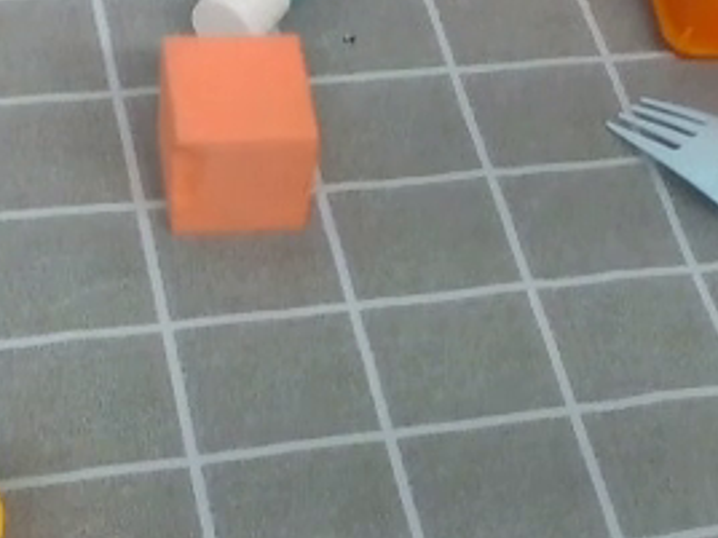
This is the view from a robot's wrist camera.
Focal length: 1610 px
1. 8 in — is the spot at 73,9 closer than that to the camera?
nope
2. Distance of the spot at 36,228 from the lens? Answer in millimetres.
approx. 428 mm
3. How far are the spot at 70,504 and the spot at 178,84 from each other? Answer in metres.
approx. 0.111 m
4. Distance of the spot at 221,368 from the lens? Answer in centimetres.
approx. 40.9 cm
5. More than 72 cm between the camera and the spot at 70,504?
nope
